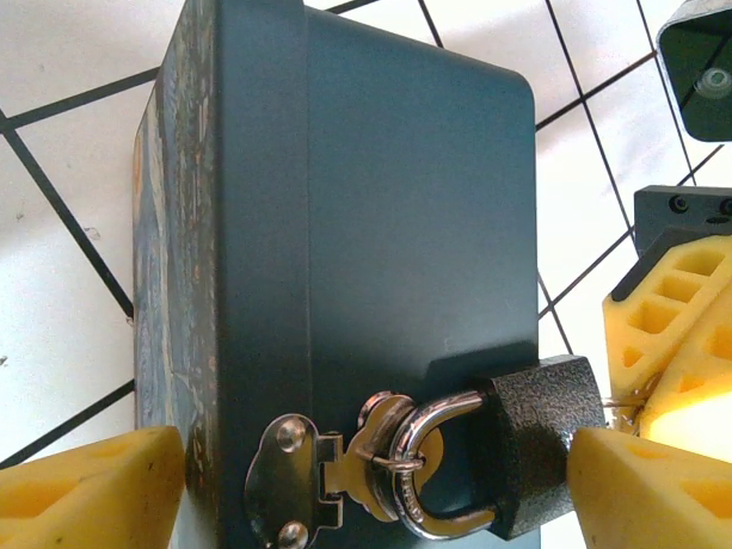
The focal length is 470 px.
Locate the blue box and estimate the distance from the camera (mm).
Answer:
(383, 205), 88 mm

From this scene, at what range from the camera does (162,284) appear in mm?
118

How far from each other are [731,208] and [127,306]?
21.3cm

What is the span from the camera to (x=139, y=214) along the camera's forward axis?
0.159 m

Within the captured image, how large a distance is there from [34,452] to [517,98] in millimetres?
190

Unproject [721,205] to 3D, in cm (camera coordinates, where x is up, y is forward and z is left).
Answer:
(2.2, 15.1, -11.6)

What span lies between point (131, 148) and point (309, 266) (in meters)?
0.136

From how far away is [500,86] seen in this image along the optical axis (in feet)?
0.340

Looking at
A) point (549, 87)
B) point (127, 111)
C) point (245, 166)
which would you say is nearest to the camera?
point (245, 166)

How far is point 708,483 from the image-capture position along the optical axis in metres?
0.069

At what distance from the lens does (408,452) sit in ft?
0.273

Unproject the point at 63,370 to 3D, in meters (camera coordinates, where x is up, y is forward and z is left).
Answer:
(-0.034, 0.168, 0.108)

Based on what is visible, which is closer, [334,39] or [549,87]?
[334,39]

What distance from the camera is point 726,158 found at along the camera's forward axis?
0.409 meters

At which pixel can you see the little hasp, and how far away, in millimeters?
(301, 485), 78 millimeters

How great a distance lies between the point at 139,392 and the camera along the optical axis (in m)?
0.169

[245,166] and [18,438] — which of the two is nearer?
[245,166]

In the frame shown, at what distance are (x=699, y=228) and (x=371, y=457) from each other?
0.425ft

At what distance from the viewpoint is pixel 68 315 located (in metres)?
0.169
